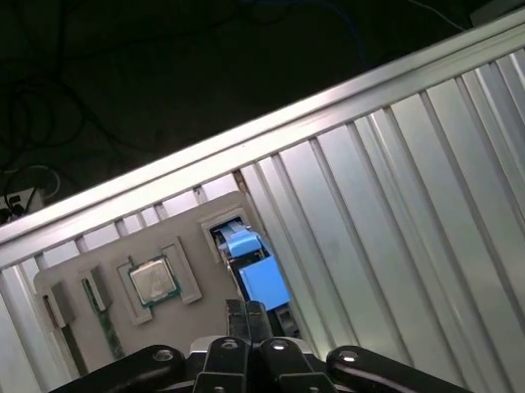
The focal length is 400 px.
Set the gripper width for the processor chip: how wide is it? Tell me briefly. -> I'd say 0.033 m.
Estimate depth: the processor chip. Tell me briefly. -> Roughly 0.348 m.
